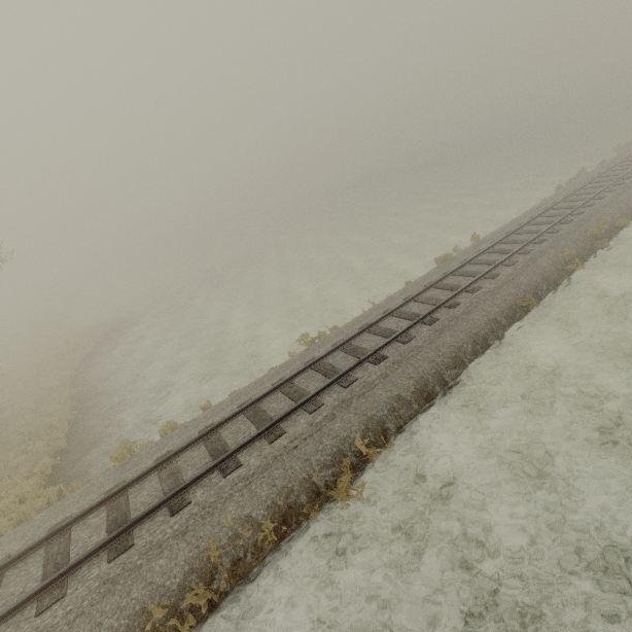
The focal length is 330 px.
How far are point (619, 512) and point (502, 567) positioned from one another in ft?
8.40

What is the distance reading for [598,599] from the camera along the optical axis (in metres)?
5.39

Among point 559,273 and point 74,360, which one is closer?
point 559,273

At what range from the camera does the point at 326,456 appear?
27.7ft

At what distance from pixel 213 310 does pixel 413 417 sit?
64.1ft

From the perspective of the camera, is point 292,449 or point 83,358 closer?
point 292,449

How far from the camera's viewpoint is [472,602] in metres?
5.77

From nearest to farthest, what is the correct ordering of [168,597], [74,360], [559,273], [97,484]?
[168,597]
[97,484]
[559,273]
[74,360]

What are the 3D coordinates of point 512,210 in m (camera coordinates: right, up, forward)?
(15.88, 8.56, 26.75)

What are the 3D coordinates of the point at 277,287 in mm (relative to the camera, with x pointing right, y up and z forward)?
(-3107, 2266, 26270)

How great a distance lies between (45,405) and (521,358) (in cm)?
2168

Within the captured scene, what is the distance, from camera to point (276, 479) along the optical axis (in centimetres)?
819

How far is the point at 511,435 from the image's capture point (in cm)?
857

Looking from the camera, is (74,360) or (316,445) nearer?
(316,445)

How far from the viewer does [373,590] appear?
631cm

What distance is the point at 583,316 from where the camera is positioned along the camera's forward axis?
39.8ft

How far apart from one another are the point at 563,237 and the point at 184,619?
65.2ft

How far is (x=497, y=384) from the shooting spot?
10351 mm

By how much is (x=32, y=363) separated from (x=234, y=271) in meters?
18.6

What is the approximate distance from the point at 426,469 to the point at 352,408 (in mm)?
2471

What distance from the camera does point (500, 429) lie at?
881cm

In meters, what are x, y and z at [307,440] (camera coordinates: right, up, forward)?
(-0.25, -3.40, 9.06)

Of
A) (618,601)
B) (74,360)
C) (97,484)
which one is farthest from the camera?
(74,360)
